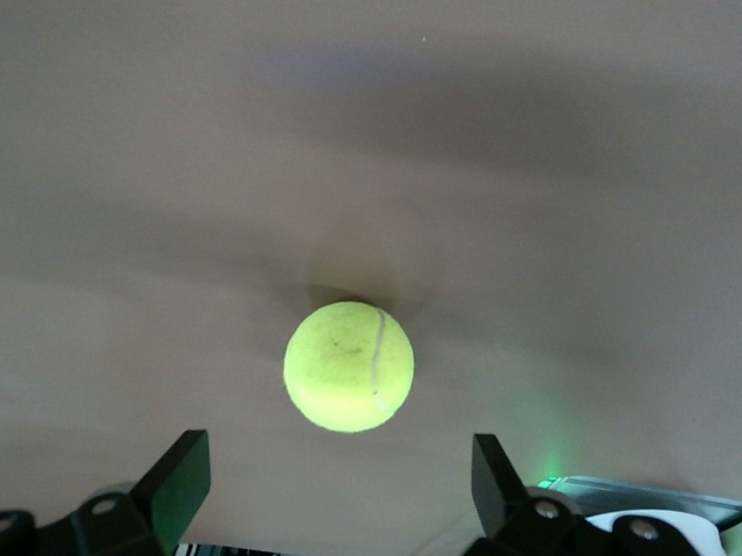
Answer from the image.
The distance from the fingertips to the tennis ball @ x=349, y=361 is 47 mm.
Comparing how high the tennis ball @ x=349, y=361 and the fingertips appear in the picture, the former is higher.
